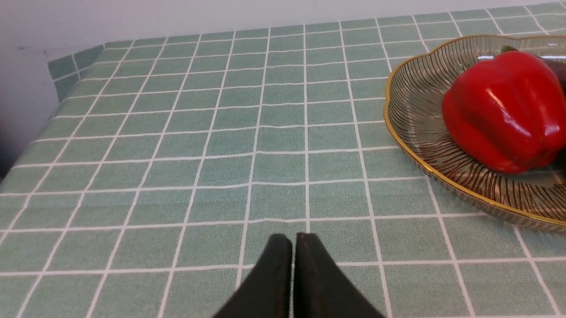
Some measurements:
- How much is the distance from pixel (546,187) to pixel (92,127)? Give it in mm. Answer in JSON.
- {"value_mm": 397}
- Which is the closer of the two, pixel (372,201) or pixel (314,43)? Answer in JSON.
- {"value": "pixel (372,201)"}
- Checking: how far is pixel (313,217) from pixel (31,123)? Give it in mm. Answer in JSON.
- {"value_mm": 581}
